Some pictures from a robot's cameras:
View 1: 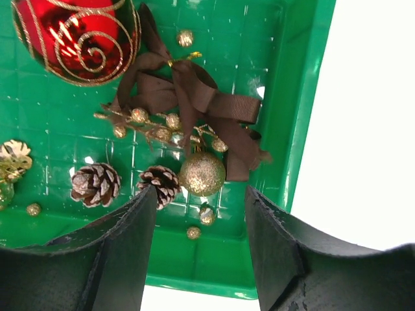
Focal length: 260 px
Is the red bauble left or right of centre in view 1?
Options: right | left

left

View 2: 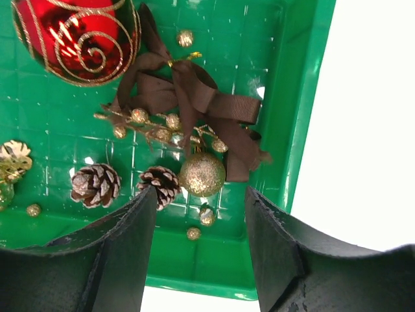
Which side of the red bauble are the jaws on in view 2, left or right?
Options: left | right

right

